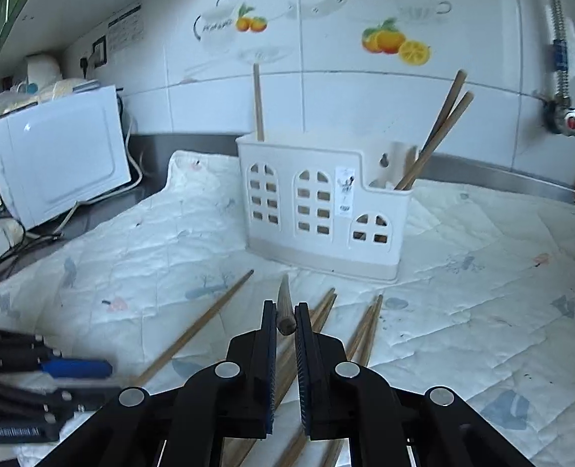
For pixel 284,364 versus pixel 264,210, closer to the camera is pixel 284,364.
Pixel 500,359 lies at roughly 8 inches from the camera.
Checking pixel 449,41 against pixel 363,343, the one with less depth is pixel 363,343.
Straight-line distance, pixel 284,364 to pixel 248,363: 6 inches.
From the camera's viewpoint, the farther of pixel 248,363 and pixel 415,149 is pixel 415,149.
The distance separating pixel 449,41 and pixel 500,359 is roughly 15 inches.
